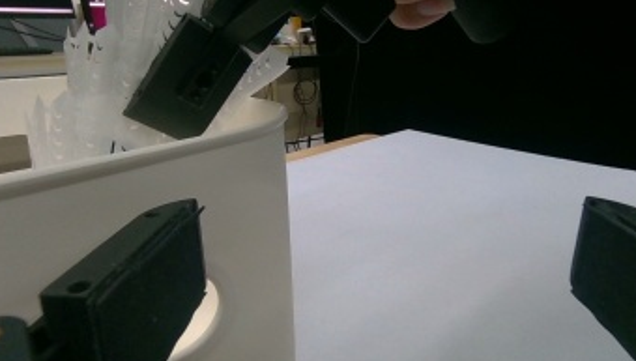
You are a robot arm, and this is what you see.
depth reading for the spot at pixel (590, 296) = 8.2 cm.
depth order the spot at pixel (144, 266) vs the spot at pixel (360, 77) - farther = The spot at pixel (360, 77).
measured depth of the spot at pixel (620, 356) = 21.3 cm.
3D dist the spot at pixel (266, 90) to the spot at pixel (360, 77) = 39.3 cm.
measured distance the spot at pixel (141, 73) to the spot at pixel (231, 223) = 5.7 cm.
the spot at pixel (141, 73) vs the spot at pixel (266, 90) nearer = The spot at pixel (141, 73).
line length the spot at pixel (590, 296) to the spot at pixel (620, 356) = 18.6 cm.
